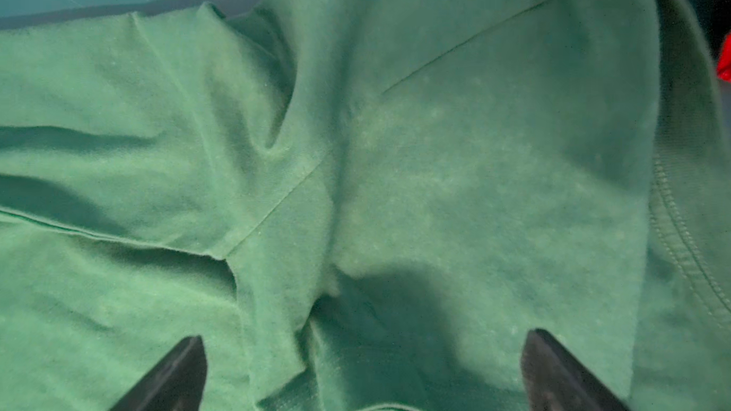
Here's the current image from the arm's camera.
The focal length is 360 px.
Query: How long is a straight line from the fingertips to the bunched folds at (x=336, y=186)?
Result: I estimate 7.9 cm.
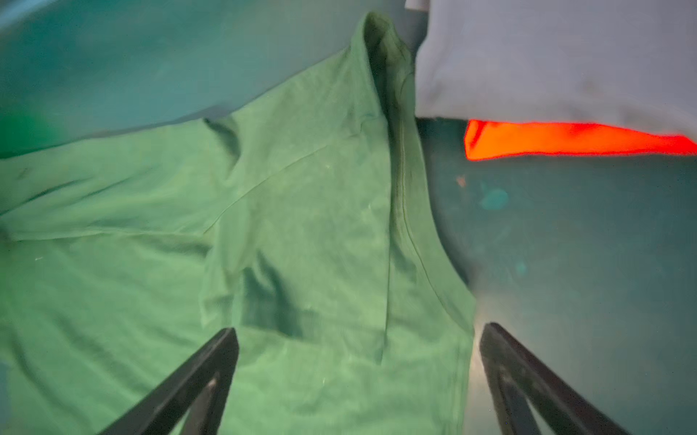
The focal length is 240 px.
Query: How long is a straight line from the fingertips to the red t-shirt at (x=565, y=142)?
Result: I estimate 17.2 cm.
